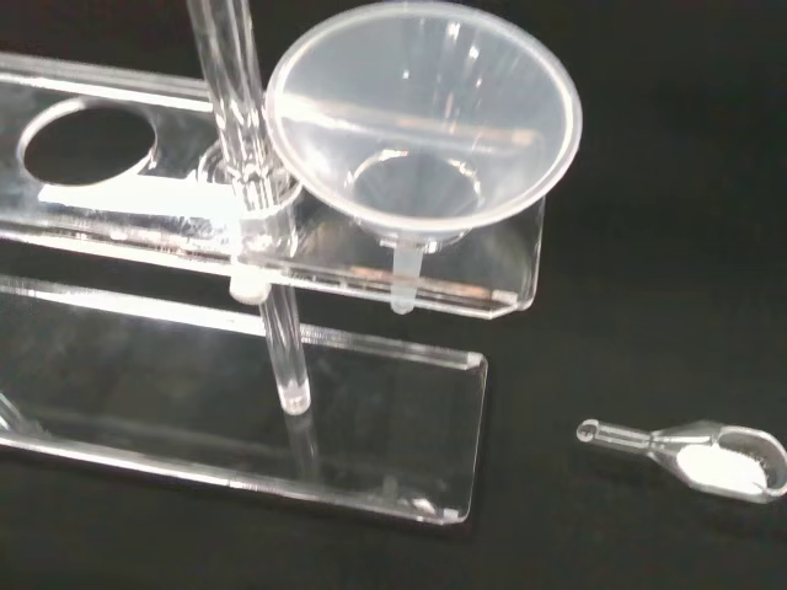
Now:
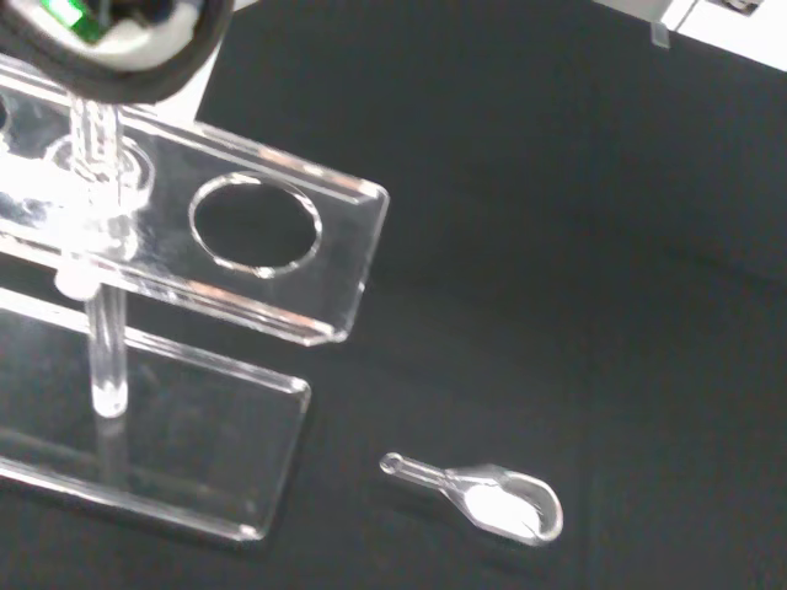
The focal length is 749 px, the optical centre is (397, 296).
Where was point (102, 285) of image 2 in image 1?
[272, 286]
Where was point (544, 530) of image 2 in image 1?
[773, 484]
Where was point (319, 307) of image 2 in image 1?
[498, 276]
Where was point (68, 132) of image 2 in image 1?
[215, 137]
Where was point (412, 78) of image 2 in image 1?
[542, 16]
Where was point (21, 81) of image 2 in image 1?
[161, 95]
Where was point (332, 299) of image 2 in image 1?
[511, 265]
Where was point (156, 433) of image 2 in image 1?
[343, 424]
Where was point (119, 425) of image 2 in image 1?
[307, 420]
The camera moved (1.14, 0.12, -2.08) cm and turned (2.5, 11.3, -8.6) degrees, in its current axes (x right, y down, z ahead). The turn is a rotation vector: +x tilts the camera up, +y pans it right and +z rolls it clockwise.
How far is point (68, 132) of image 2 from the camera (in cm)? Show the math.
Match in image 1: (215, 137)
Lens distortion: small
Corrected for the turn = (215, 137) rotated by (-2.5, -11.3, 8.6) degrees = (77, 123)
Shift in x = 77 - 68 = 9 px, too small to triangulate
Depth ≈ 27.1 cm
